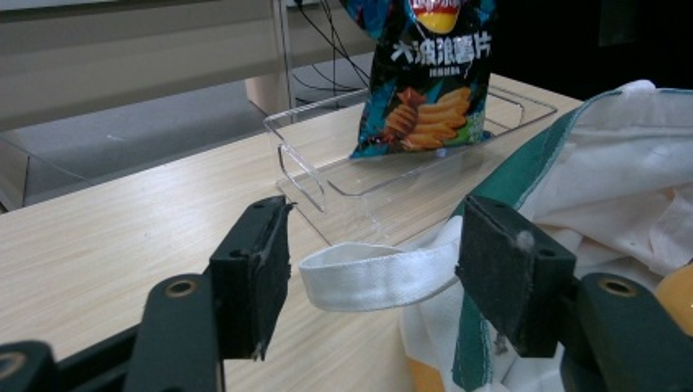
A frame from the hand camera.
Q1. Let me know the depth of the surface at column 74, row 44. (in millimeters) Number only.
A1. 1110

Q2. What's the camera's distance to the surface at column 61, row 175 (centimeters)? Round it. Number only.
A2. 153

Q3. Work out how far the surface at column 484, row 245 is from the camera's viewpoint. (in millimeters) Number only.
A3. 90

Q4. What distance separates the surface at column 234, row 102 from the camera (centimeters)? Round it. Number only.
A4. 211

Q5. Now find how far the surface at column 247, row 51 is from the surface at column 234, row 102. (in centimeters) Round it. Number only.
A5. 69

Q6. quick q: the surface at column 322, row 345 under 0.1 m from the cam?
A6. nope

